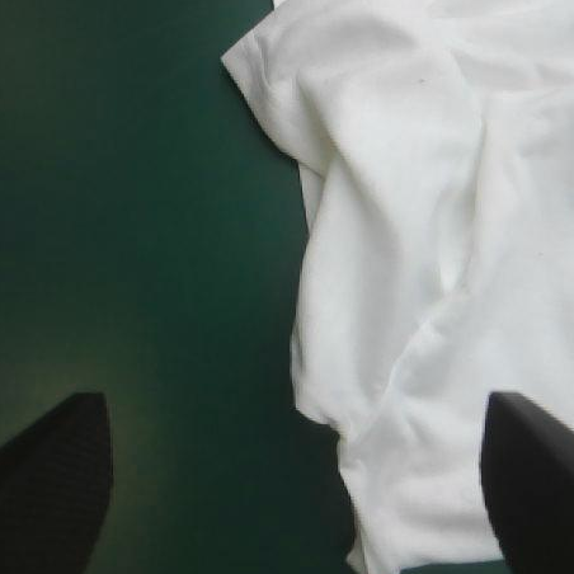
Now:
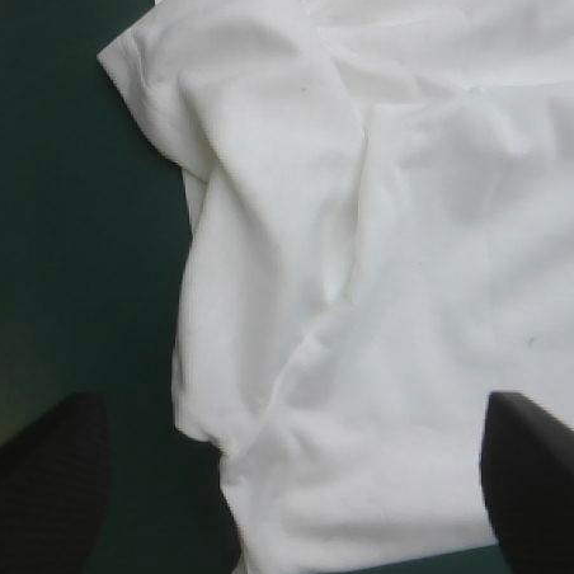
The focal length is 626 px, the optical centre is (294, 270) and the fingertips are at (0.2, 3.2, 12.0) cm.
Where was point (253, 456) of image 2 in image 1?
[370, 441]
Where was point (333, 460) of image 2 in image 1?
[449, 450]
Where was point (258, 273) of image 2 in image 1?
[376, 262]
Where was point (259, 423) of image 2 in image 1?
[376, 409]
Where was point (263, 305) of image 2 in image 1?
[380, 293]
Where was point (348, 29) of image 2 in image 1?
[466, 20]
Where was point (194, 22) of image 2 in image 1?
[315, 20]
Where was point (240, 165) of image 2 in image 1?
[360, 157]
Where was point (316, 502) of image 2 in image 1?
[431, 491]
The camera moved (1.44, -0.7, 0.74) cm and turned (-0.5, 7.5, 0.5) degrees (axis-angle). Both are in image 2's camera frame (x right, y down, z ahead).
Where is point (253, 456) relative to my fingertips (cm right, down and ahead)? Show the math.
Match in image 1: (370, 441)
Lens distortion: small
Without the rotation = (370, 441) rotated by (0.5, -7.5, -0.5) degrees = (289, 434)
Disparity in x = 289 − 253 = 36 px
Pixels from centre = 289 − 294 = -5 px
Depth = (focal length × move right − pixels from centre × move ahead) / disparity = (626 × 1.44 − (-5) × 0.74) / 36 = (901.44 − (-3.7)) / 36 = 905.14 / 36 = 25.1 cm
Right of the camera = (x − centre x) × depth / focal length = (253 − 294) × 25.1 / 626 = -1.6 cm
Down from the camera = (y − centre y) × depth / focal length = (456 − 270) × 25.1 / 626 = 7.5 cm
Offset = (right, down, depth) − fingertips = (-1.6, 7.5, 25.1) − (0.2, 3.2, 12.0) = (-1.8, 4.3, 13.1) cm
Between the fingers? no
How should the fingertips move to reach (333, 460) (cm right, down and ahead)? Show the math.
Match in image 1: (449, 450)
Lens distortion: small
Without the rotation = (449, 450) rotated by (0.5, -7.5, -0.5) degrees = (366, 439)
Disparity in x = 366 − 333 = 33 px
Pixels from centre = 366 − 294 = 72 px
Depth = (focal length × move right − pixels from centre × move ahead) / disparity = (626 × 1.44 − 72 × 0.74) / 33 = (901.44 − 53.28) / 33 = 848.16 / 33 = 25.7 cm
Right of the camera = (x − centre x) × depth / focal length = (333 − 294) × 25.7 / 626 = 1.6 cm
Down from the camera = (y − centre y) × depth / focal length = (460 − 270) × 25.7 / 626 = 7.8 cm
Offset = (right, down, depth) − fingertips = (1.6, 7.8, 25.7) − (0.2, 3.2, 12.0) = (1.4, 4.6, 13.7) cm
Between the fingers? no
